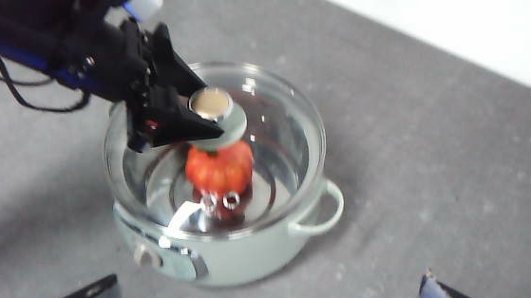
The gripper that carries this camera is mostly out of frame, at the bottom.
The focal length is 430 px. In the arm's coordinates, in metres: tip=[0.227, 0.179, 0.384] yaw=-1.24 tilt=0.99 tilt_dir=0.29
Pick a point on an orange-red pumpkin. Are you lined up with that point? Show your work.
Orange-red pumpkin: at (219, 169)
Where the gripper would land if lowered vertically: below the image
Gap right in the image ≈ -0.043 m
Gap up in the image ≈ 0.256 m
Image right, in the arm's axes = (cos(yaw), sin(yaw)) = (cos(-1.24), sin(-1.24)) = (0.325, -0.946)
Image up, in the arm's axes = (-sin(yaw), cos(yaw)) = (0.946, 0.325)
Move = gap right × image right + gap up × image up = -0.043 × (0.325, -0.946) + 0.256 × (0.946, 0.325) = (0.228, 0.124) m
Target = tip + move = (0.227, 0.179) + (0.228, 0.124) = (0.455, 0.303) m
Distance to move = √(0.228² + 0.124²) = 0.260 m
Lined up (within 0.02 m)? 0.260 ≥ 0.02, so no
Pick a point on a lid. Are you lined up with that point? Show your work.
Lid: at (279, 129)
Where the gripper would land if lowered vertically: below the image
Gap right in the image ≈ 0.026 m
Gap up in the image ≈ 0.328 m
Image right, in the arm's axes = (cos(yaw), sin(yaw)) = (cos(-1.24), sin(-1.24)) = (0.325, -0.946)
Image up, in the arm's axes = (-sin(yaw), cos(yaw)) = (0.946, 0.325)
Move = gap right × image right + gap up × image up = 0.026 × (0.325, -0.946) + 0.328 × (0.946, 0.325) = (0.319, 0.082) m
Target = tip + move = (0.227, 0.179) + (0.319, 0.082) = (0.546, 0.261) m
Distance to move = √(0.319² + 0.082²) = 0.329 m
Lined up (within 0.02 m)? 0.329 ≥ 0.02, so no
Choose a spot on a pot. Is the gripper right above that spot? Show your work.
Pot: at (245, 252)
Where the gripper would land if lowered vertically: below the image
Gap right in the image ≈ -0.010 m
Gap up in the image ≈ 0.155 m
Image right, in the arm's axes = (cos(yaw), sin(yaw)) = (cos(-1.24), sin(-1.24)) = (0.325, -0.946)
Image up, in the arm's axes = (-sin(yaw), cos(yaw)) = (0.946, 0.325)
Move = gap right × image right + gap up × image up = -0.010 × (0.325, -0.946) + 0.155 × (0.946, 0.325) = (0.143, 0.060) m
Target = tip + move = (0.227, 0.179) + (0.143, 0.060) = (0.370, 0.239) m
Distance to move = √(0.143² + 0.060²) = 0.155 m
Lined up (within 0.02 m)? 0.155 ≥ 0.02, so no
